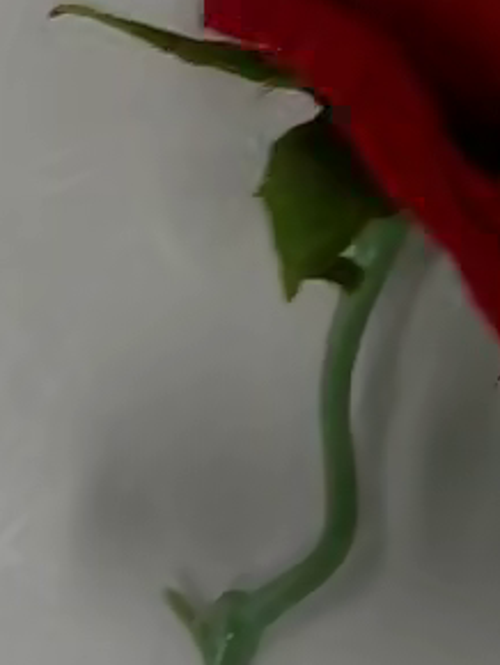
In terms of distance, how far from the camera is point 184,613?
5.67 inches

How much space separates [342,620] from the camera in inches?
5.49

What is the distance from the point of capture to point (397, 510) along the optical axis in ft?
0.440

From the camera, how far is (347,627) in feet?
0.458

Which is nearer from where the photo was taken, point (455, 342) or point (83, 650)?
point (455, 342)

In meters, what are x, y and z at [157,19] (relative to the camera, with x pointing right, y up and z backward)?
(-0.013, 0.045, -0.126)

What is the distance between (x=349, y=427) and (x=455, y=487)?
0.057 feet

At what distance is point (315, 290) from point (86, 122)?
1.64 inches

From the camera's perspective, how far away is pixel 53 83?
13.0cm

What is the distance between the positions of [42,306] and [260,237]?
36mm

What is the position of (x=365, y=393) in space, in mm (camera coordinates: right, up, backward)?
(17, -9, -131)

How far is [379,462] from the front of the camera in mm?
133

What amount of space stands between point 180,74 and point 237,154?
0.047 ft

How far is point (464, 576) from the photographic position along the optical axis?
135 millimetres

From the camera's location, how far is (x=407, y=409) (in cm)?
13.1

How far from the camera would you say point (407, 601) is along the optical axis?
0.137m

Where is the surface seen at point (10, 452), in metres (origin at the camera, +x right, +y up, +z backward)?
(-0.038, -0.019, -0.144)

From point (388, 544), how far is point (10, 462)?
6.0cm

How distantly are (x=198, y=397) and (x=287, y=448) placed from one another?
0.050 ft
